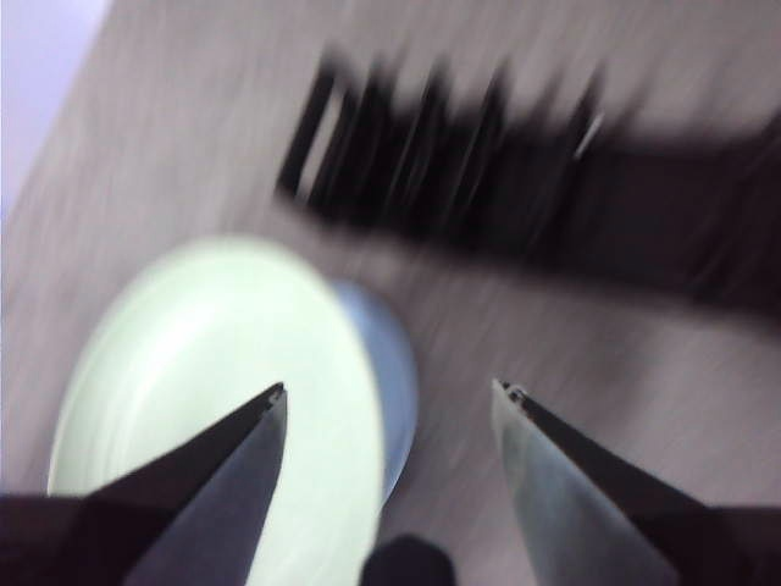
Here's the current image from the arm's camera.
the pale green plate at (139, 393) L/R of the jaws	left
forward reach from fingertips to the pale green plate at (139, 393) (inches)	5.6
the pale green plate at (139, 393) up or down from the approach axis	down
